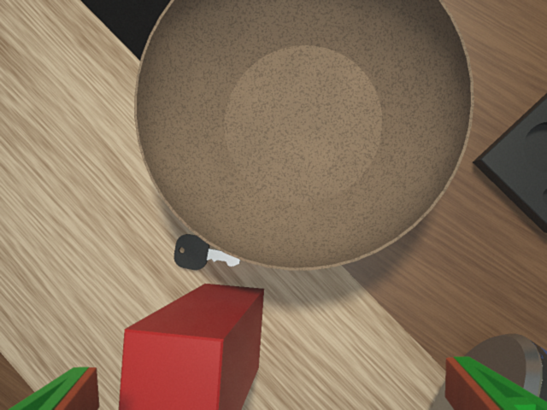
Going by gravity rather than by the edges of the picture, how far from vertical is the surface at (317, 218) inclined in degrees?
45
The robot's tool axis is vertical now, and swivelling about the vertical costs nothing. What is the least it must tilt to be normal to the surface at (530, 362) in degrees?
68
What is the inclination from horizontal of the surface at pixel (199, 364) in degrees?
0
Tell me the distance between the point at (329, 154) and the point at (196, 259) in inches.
4
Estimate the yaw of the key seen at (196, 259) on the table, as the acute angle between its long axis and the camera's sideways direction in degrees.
10
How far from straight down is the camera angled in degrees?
7
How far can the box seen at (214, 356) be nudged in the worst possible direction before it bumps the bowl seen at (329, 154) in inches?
1
